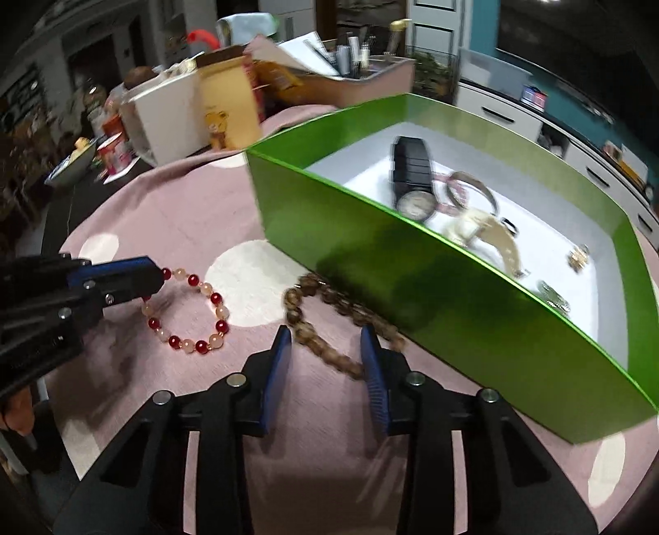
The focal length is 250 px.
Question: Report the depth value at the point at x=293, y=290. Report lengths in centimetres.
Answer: About 14.7 centimetres.

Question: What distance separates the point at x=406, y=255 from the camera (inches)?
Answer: About 3.7 inches.

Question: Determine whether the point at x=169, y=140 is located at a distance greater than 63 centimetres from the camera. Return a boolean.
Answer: False

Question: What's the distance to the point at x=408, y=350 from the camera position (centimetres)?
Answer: About 12.8 centimetres.

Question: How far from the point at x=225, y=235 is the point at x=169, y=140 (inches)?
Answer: About 8.2 inches.

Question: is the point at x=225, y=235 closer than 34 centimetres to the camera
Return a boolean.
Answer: True

